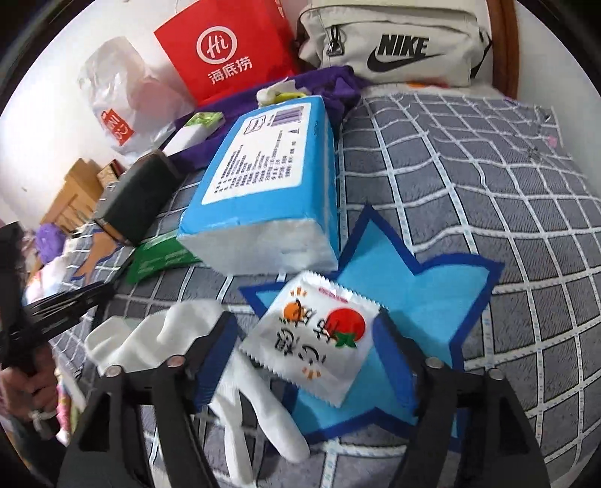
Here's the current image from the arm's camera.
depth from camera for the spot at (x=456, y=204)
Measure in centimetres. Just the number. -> 13.0
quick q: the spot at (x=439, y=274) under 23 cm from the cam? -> Yes
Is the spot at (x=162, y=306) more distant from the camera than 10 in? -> No
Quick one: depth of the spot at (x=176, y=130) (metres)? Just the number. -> 0.364
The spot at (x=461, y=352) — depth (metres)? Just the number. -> 0.092
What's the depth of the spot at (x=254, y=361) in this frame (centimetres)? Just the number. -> 12.4
